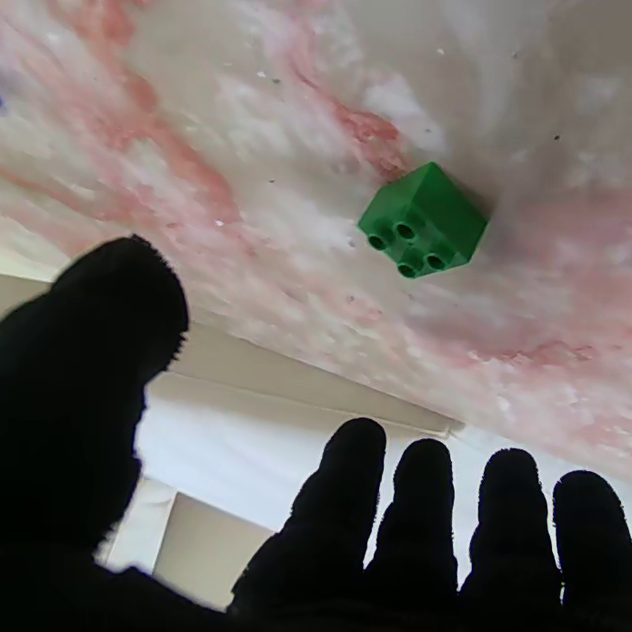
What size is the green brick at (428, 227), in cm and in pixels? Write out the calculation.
Actual span ~ 4.5 cm
Edge pixels: (385, 185), (466, 264)
Span in the image = sqrt((466 - 385)**2 + (264 - 185)**2) = 113 px
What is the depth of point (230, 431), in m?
0.374
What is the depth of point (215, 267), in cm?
33.7
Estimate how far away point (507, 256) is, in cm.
20.7
